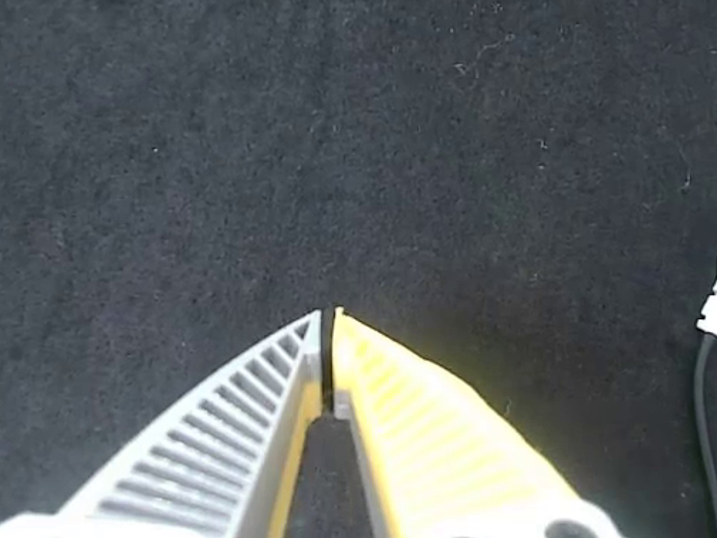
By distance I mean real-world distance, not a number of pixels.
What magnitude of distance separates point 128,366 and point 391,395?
93mm

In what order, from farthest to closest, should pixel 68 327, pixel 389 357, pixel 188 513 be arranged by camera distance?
pixel 68 327, pixel 389 357, pixel 188 513

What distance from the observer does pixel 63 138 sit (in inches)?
7.03

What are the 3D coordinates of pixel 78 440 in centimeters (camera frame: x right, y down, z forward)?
(-7.2, 4.4, 17.0)

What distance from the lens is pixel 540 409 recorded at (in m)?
0.18

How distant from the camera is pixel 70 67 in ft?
0.59

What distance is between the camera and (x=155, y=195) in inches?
7.01

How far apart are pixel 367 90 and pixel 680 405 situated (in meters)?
0.12

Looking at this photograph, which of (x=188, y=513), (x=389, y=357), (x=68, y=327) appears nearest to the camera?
(x=188, y=513)

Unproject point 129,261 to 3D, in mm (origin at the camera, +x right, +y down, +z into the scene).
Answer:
(-62, -2, 176)

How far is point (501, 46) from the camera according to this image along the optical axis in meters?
0.19

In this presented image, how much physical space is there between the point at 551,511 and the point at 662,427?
0.381 feet

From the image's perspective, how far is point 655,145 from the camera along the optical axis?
0.609 feet

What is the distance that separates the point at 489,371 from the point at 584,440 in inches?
1.21

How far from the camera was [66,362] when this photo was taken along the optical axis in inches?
6.78

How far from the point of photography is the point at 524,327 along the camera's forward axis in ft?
0.58

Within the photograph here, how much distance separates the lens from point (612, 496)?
0.17 meters

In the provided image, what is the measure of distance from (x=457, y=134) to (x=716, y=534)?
0.13 m

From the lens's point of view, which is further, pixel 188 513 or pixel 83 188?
pixel 83 188

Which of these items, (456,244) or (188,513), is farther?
(456,244)

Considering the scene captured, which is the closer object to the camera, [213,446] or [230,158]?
[213,446]

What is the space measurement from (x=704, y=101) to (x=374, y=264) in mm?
109

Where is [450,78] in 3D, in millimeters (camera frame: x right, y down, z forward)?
(27, -55, 185)
